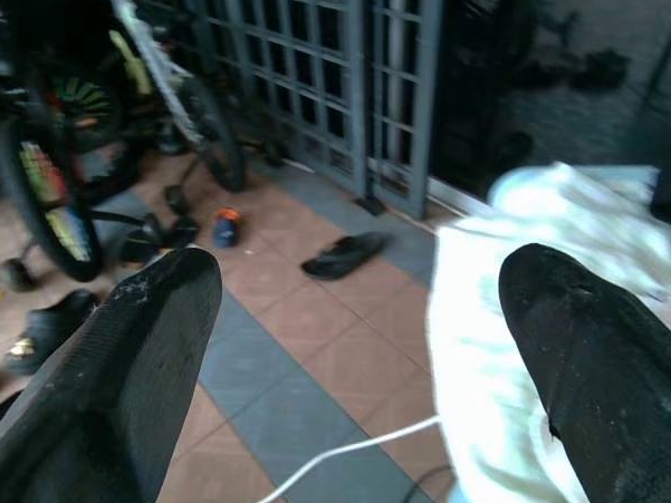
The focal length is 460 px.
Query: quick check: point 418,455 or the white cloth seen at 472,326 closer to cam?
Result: the white cloth seen at 472,326
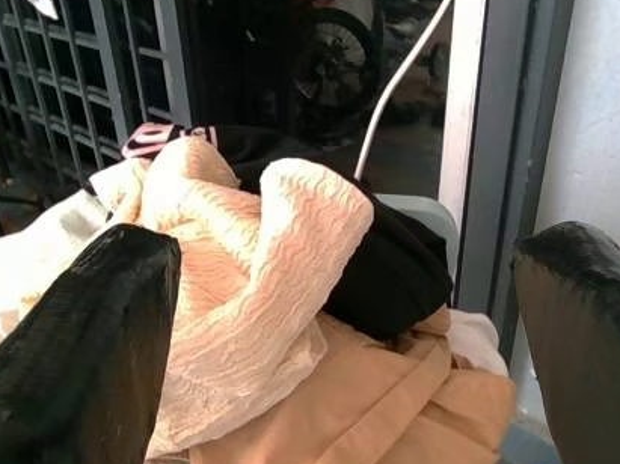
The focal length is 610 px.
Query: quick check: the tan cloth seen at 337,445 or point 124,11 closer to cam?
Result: the tan cloth seen at 337,445
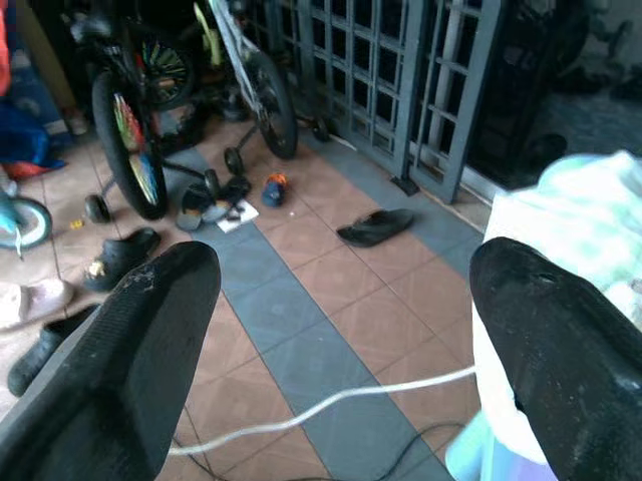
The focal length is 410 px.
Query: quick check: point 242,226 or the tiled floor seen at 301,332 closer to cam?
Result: the tiled floor seen at 301,332
